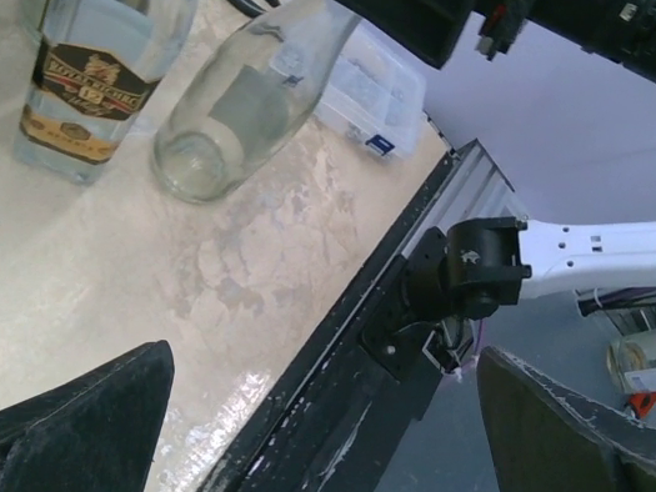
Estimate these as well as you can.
pixel x=158, y=355 or pixel x=240, y=9 nearer to camera
pixel x=158, y=355
what is distance of pixel x=8, y=284 to the camera
Use inches. Number only.
15.2
How far are pixel x=8, y=284 and pixel x=240, y=9 from each other (inches)? Number only.
15.0
Need depth of pixel x=218, y=132 from the camera. Use inches. Number only.
15.8
From the camera, how far is pixel x=410, y=239 (inches)? Number only.
25.3
Which one is more in the foreground, pixel x=119, y=402 or pixel x=94, y=150?
pixel x=119, y=402
